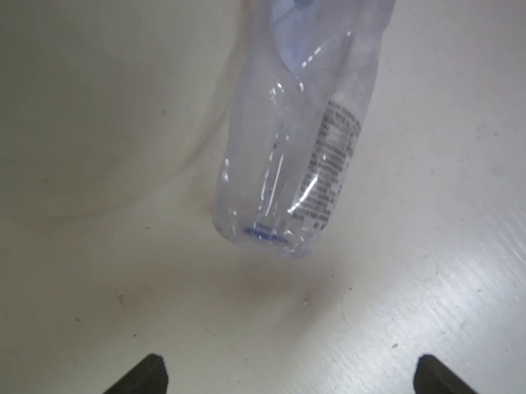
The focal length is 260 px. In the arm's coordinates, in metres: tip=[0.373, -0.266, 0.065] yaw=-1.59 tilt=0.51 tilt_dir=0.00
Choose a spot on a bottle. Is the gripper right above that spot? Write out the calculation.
Bottle: pixel (300, 185)
Going straight down, the gripper lands at: (292, 323)
Offset right in the image ≈ 0.004 m
Offset up in the image ≈ 0.063 m
Image right, in the arm's axes = (cos(yaw), sin(yaw)) = (cos(-1.59), sin(-1.59)) = (-0.019, -1.000)
Image up, in the arm's axes = (-sin(yaw), cos(yaw)) = (1.000, -0.019)
Move = offset right × image right + offset up × image up = 0.004 × (-0.019, -1.000) + 0.063 × (1.000, -0.019) = (0.063, -0.005) m
Goal = tip + move = (0.373, -0.266) + (0.063, -0.005) = (0.436, -0.271) m
Distance to move = √(0.063² + (-0.005)²) = 0.063 m
Lined up (within 0.02 m)? 0.063 ≥ 0.02, so no
